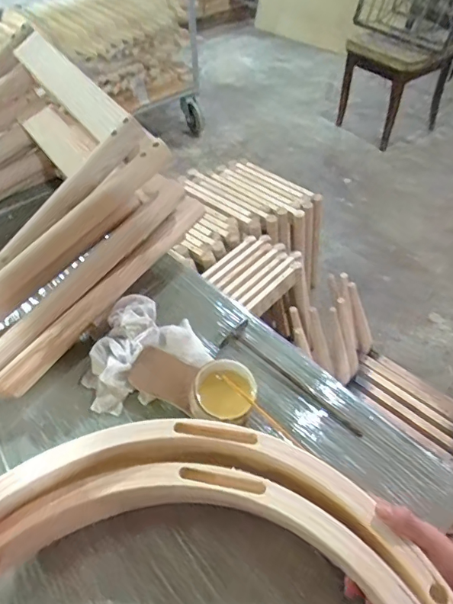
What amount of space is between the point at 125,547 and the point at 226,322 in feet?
1.11

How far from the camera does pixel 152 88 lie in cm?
248.3

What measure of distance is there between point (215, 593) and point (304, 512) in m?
0.14

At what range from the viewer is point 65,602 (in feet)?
1.54

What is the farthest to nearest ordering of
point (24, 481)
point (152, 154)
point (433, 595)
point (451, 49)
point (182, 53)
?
point (182, 53) > point (451, 49) > point (152, 154) > point (24, 481) > point (433, 595)

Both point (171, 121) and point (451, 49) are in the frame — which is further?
point (171, 121)

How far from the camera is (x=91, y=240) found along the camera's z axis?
691mm

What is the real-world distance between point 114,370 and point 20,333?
0.468 ft

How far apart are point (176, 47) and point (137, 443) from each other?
2.43 meters

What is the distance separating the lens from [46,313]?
653 mm

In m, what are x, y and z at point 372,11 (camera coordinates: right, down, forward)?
(0.694, -1.382, 2.177)

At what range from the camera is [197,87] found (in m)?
2.56

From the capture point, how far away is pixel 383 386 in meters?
1.13

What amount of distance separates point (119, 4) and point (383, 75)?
1401 millimetres

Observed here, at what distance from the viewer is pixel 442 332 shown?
1.74 meters

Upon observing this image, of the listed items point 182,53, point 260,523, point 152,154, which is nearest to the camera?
point 260,523

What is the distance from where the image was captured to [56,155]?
0.77m

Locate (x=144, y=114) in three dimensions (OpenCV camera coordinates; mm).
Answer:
(-455, -1044, 2545)

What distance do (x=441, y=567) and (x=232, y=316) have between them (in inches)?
16.64

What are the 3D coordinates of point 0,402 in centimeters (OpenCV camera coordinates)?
(-30.7, 13.6, 62.2)

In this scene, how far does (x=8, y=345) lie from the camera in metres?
0.62

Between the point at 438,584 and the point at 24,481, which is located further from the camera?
the point at 24,481

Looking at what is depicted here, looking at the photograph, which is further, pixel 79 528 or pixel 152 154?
pixel 152 154
